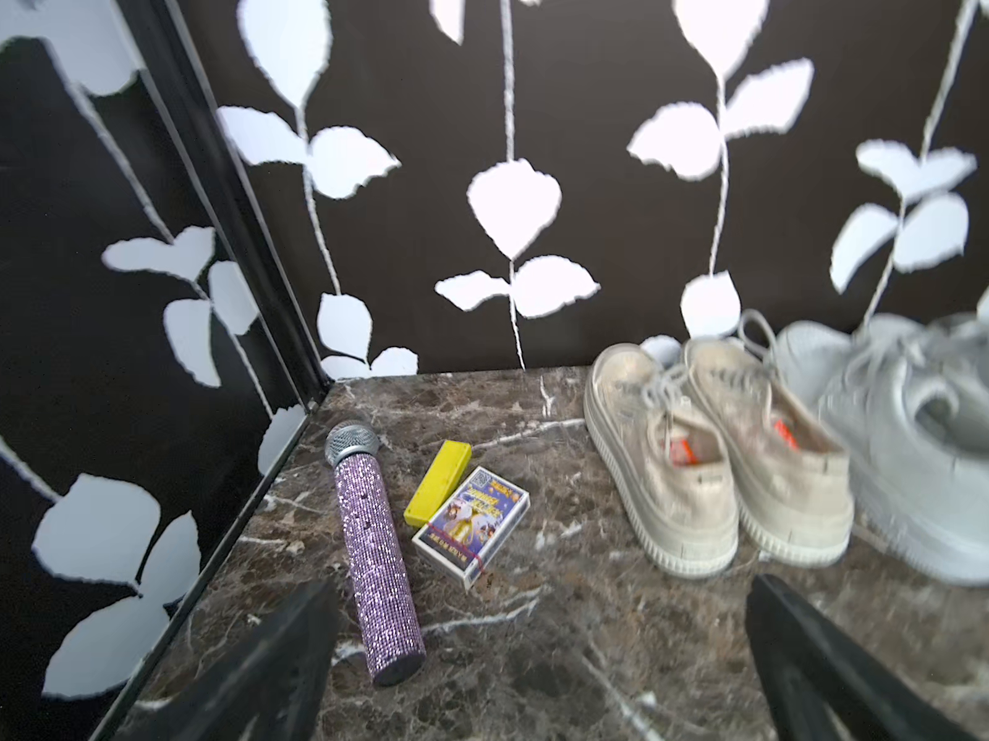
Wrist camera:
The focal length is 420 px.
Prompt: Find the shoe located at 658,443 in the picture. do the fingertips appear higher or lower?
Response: Lower.

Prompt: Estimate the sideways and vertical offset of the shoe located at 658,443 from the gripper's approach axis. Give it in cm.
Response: Right: 10.1 cm; down: 12.3 cm.

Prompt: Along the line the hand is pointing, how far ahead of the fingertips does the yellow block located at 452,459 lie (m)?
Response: Approximately 0.272 m.

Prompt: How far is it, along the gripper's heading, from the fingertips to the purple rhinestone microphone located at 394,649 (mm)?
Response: Approximately 98 mm.

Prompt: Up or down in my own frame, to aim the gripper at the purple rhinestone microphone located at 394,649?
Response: Down.

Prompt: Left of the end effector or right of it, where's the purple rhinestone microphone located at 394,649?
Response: Left.

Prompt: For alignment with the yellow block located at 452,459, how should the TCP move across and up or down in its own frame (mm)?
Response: Left: 82 mm; down: 187 mm.

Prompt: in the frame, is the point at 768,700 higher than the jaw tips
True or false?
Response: False.

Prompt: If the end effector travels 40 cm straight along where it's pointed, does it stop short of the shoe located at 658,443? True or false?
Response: False.

